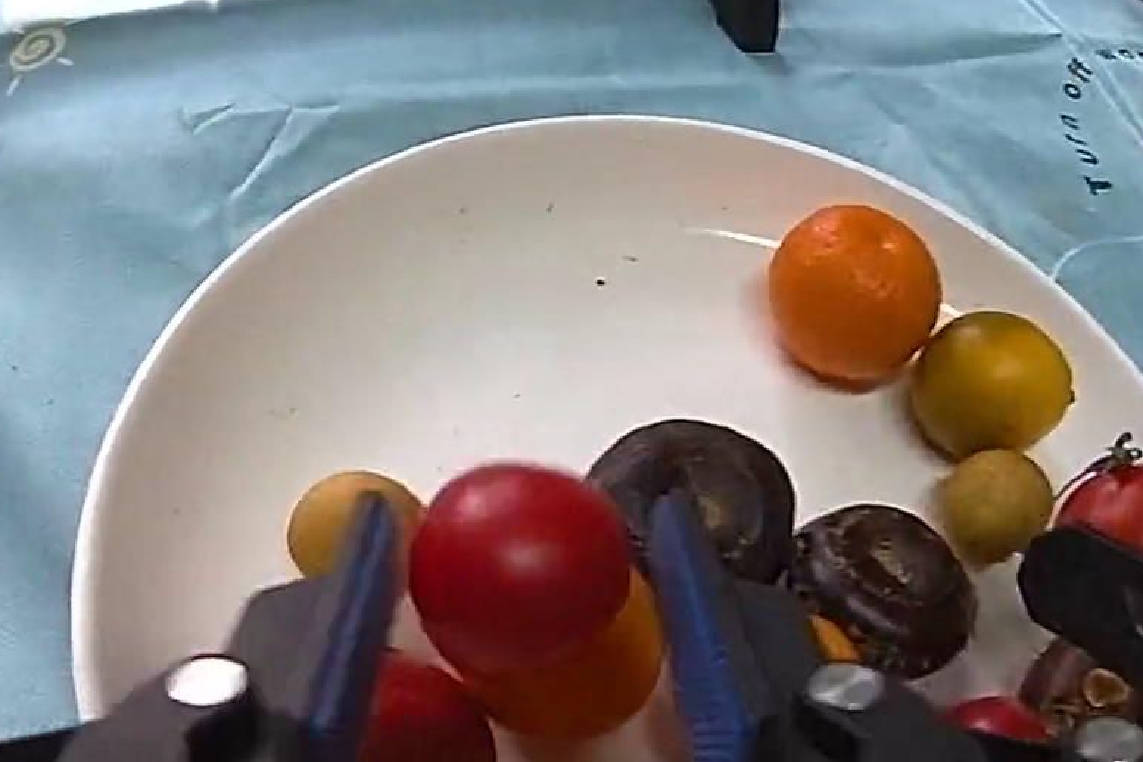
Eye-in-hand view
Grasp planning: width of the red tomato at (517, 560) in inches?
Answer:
1.1in
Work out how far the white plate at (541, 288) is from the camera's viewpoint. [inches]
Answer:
9.4in
